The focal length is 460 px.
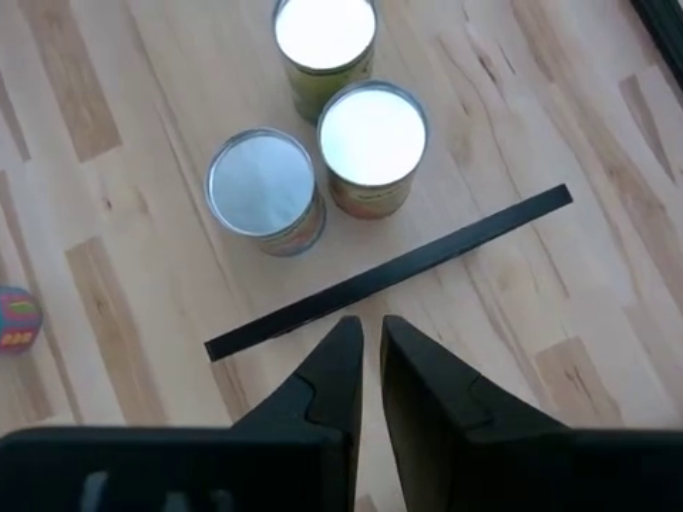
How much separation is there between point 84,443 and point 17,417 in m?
0.49

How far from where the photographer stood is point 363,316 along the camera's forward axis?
0.41 m

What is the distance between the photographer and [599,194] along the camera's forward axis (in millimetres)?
413

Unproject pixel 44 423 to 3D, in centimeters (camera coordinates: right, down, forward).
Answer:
(-27.0, 15.2, 41.0)

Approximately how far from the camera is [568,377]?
1.298 ft

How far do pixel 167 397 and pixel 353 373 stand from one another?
1.261ft

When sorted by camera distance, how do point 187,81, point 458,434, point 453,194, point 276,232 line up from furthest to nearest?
point 187,81 > point 453,194 > point 276,232 > point 458,434

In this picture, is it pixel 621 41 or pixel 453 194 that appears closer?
pixel 453 194

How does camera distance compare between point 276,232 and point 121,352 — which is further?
point 121,352

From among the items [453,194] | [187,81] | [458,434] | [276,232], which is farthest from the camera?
[187,81]

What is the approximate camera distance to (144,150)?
17.15 inches

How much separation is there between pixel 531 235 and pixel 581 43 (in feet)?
0.61

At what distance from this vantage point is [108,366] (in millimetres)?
414

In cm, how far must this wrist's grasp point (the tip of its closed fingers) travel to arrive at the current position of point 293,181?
19.1

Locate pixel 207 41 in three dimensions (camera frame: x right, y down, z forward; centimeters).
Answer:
(-12.2, -19.5, 41.5)

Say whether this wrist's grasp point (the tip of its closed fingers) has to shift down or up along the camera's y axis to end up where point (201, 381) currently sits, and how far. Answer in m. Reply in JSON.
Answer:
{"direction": "down", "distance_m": 0.093}

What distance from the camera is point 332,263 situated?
0.39m

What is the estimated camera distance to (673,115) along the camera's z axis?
41.7 cm

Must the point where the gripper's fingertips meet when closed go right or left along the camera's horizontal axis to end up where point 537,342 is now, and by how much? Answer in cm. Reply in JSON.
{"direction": "right", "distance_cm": 16.0}

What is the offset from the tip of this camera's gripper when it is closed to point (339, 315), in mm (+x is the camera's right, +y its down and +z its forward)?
(-10, 33, 300)

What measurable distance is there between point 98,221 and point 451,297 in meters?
0.33

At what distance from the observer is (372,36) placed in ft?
0.95

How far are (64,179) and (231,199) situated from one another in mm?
252

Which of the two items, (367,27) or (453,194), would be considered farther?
(453,194)

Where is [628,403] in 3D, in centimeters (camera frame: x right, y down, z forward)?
(24.1, 12.4, 39.1)

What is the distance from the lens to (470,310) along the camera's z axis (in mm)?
406

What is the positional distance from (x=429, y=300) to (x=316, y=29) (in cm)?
23.6
